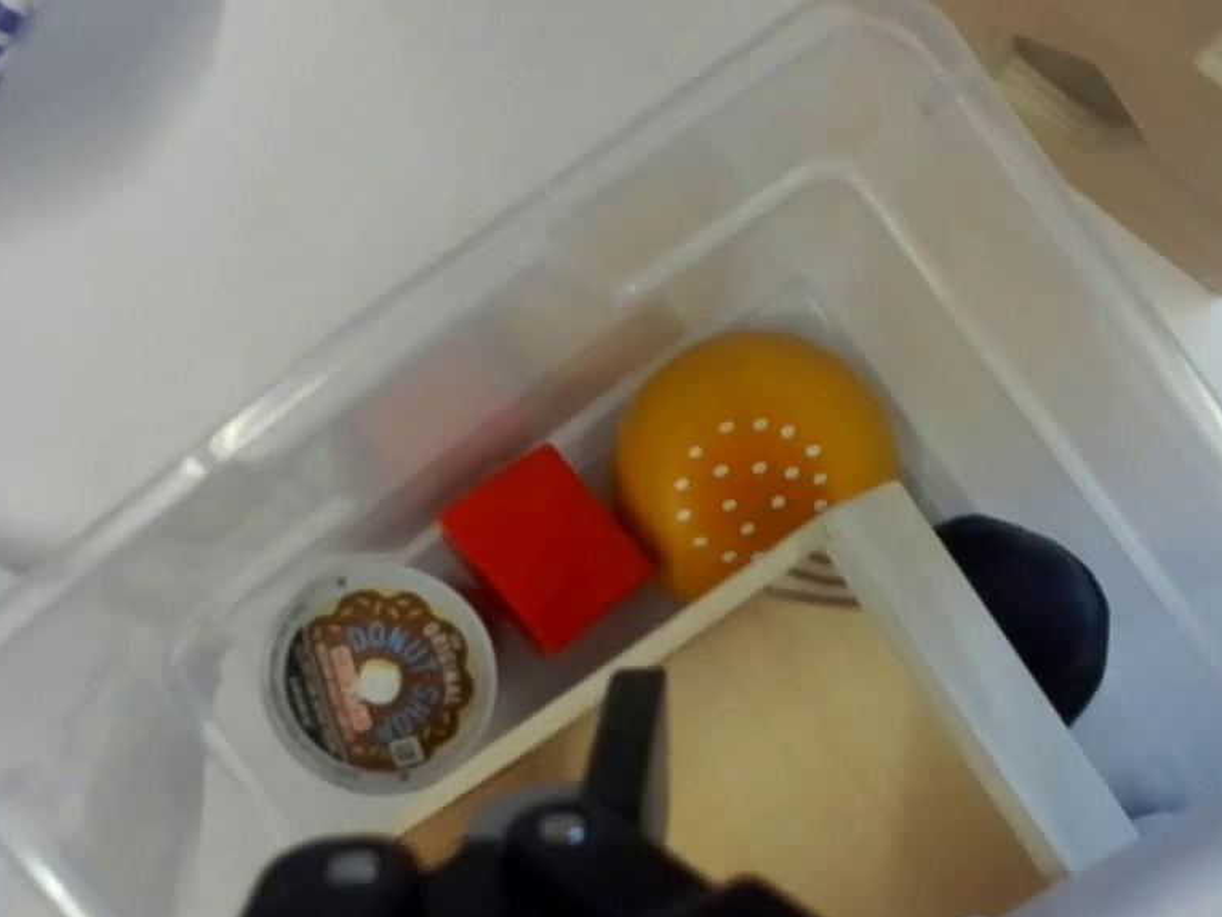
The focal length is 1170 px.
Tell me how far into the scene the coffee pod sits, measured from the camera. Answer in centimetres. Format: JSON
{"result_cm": 24.1}
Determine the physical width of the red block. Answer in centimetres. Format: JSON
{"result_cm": 3.9}
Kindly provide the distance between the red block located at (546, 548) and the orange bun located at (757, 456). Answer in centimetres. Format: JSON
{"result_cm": 5.2}
